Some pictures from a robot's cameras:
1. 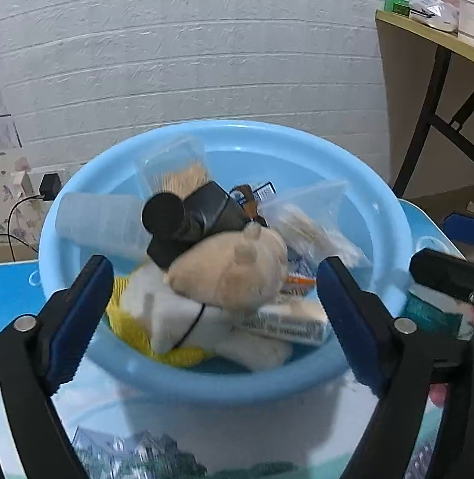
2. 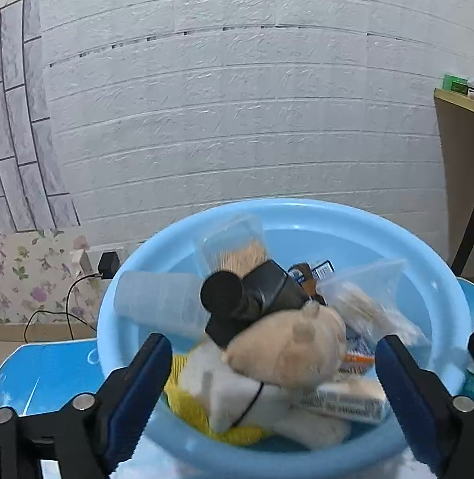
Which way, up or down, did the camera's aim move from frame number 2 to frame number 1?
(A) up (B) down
(B) down

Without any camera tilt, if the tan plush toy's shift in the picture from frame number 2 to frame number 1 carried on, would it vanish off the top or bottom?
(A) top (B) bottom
(A) top

